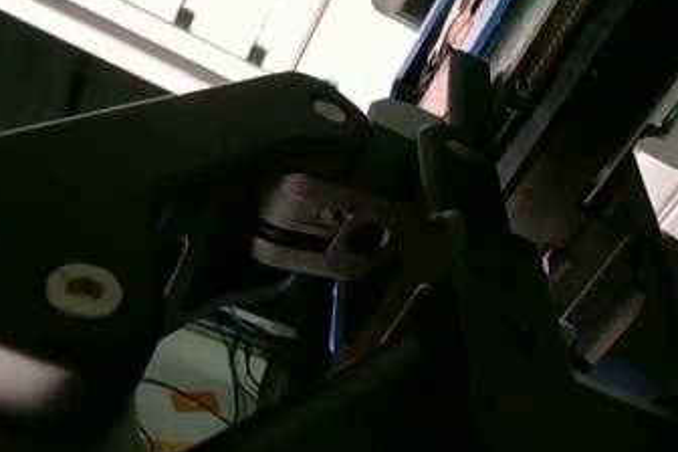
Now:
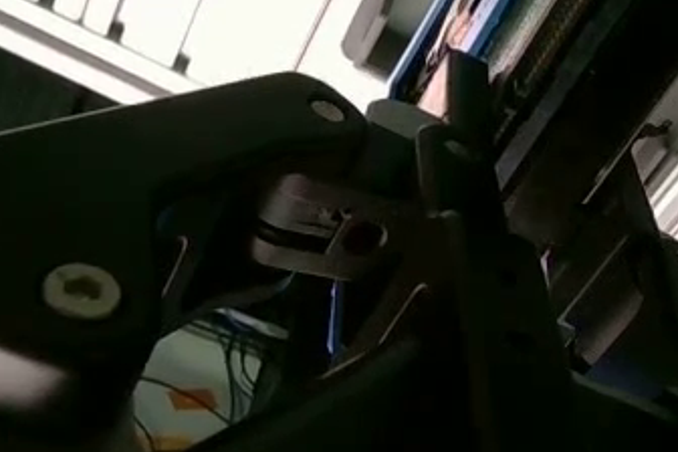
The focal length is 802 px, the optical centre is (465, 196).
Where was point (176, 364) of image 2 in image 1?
[178, 364]
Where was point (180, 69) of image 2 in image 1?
[183, 24]
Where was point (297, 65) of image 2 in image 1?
[316, 26]
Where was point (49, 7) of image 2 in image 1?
out of view
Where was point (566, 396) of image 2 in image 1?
on the gripper
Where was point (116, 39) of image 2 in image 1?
out of view
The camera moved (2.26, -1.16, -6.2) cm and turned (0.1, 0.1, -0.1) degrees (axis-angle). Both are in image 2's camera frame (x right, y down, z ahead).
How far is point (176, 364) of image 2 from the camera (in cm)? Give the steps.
Match in image 1: (178, 364)
Lens distortion: small
With the camera's turn undone = (178, 364) rotated by (-0.1, -0.1, 0.1) degrees = (176, 365)
Shift in y = 365 - 364 = 1 px, too small to triangulate
Depth by eye ~ 149.1 cm
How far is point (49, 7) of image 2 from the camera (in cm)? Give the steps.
Match in image 1: out of view, so can't triangulate
Depth by eye ~ 45.1 cm
